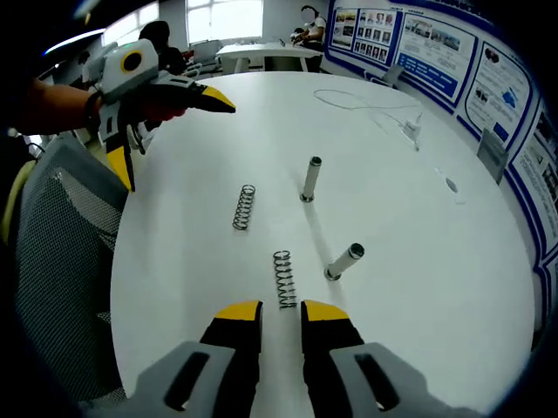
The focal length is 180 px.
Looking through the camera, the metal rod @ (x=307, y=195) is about 204 mm away.
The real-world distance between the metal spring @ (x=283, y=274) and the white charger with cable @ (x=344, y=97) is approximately 520 mm.
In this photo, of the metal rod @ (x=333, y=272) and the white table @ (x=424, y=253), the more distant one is the white table.
